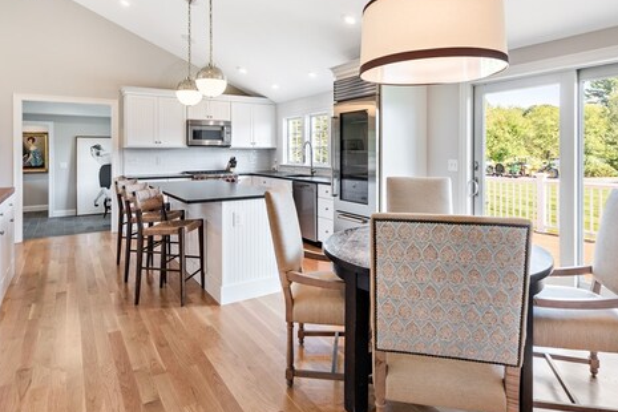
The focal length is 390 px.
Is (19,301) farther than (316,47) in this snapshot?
No

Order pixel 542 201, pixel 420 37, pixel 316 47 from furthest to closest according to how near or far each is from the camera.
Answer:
pixel 316 47 → pixel 542 201 → pixel 420 37

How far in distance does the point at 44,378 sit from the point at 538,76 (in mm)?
4098

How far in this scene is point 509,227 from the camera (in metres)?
1.26

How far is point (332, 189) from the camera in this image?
4747mm

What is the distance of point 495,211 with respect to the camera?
145 inches

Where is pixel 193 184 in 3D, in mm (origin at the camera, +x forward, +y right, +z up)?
(4627, -1371, 270)

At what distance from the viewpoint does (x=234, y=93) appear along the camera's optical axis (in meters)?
7.21

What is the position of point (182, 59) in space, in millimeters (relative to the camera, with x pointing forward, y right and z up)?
(6554, -2171, 2535)

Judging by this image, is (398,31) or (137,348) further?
(137,348)

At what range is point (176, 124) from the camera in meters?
6.41

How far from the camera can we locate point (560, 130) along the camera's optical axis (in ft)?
10.3

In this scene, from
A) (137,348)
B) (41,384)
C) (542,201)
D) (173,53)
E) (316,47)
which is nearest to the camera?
(41,384)

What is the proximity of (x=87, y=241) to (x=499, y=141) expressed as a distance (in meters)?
5.51

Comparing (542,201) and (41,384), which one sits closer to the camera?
(41,384)

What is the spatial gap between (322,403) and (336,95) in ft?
10.9

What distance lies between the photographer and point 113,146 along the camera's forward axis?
6169mm

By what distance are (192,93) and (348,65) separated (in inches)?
69.0

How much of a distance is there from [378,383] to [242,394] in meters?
0.92

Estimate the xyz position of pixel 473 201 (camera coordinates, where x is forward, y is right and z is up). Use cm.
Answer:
(381, 160, 5)

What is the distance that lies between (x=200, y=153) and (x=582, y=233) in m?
5.79

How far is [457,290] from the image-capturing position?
1.35 meters

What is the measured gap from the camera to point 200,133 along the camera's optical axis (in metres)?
6.56
